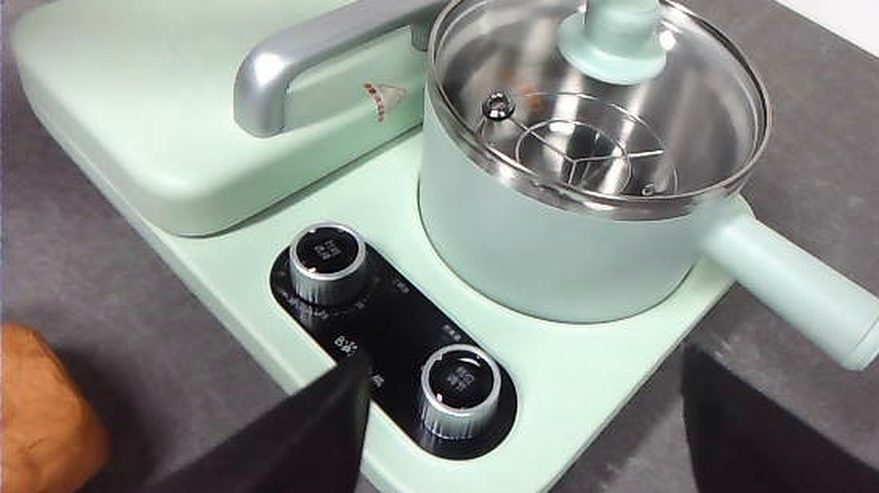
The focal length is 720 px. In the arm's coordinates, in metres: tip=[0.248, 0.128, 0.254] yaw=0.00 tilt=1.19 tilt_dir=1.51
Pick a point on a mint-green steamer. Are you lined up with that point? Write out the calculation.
Mint-green steamer: at (545, 228)
Spot straight below the gripper: below the picture
Offset right in the picture ≈ 0.023 m
Offset up in the picture ≈ 0.138 m
Picture right, in the arm's axes = (cos(yaw), sin(yaw)) = (cos(0.00), sin(0.00)) = (1.000, 0.000)
Picture up, in the arm's axes = (-sin(yaw), cos(yaw)) = (0.000, 1.000)
Move = offset right * picture right + offset up * picture up = 0.023 * (1.000, 0.000) + 0.138 * (0.000, 1.000) = (0.023, 0.138) m
Target = tip + move = (0.248, 0.128) + (0.023, 0.138) = (0.271, 0.266) m
Length of the move = sqrt(0.023^2 + 0.138^2) = 0.140 m
Lined up (within 0.02 m)? 0.140 >= 0.02, so no
